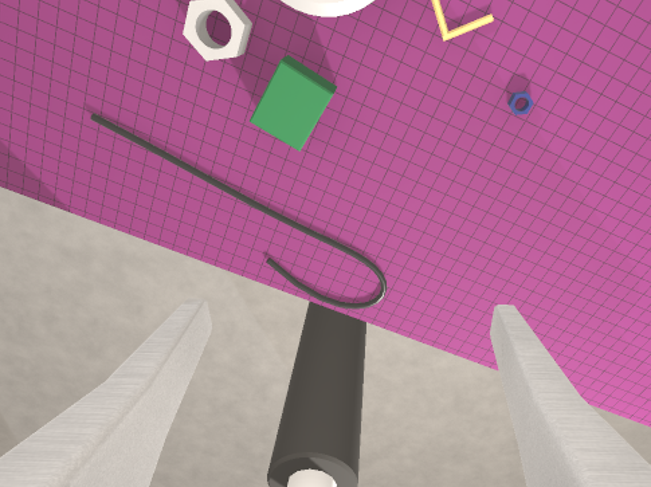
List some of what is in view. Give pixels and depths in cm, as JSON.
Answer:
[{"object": "block", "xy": [293, 102], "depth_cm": 26.7}, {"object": "nut", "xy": [522, 109], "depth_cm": 27.1}]

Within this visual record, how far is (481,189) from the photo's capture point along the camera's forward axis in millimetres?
305

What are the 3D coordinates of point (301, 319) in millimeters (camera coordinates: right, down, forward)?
(-61, 205, 1242)

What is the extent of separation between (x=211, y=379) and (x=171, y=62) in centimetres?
123.7

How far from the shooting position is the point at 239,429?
1.491 m

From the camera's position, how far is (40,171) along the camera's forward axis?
0.339 metres

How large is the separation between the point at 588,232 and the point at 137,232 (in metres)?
0.335

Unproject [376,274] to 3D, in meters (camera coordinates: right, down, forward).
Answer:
(0.040, 0.023, 0.344)

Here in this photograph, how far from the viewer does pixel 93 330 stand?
1342 mm

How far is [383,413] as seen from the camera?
4.557 ft

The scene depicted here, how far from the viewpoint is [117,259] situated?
3.966 feet

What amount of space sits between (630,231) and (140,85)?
1.154 ft

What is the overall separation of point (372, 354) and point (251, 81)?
3.567ft

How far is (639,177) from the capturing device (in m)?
0.287

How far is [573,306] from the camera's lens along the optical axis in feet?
1.127
